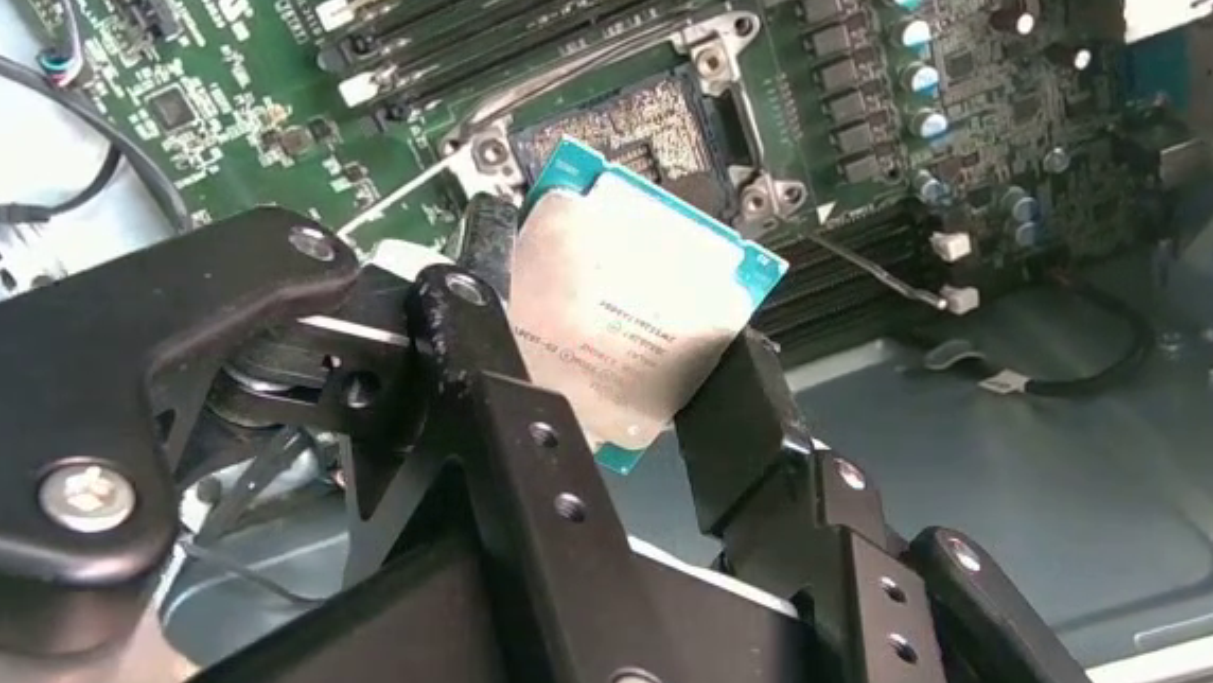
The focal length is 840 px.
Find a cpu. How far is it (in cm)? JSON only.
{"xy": [645, 323], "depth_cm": 14.1}
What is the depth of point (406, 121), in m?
0.26
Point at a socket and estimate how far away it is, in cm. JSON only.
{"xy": [624, 132], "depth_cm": 26.0}
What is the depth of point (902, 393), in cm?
27.9
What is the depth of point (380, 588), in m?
0.07
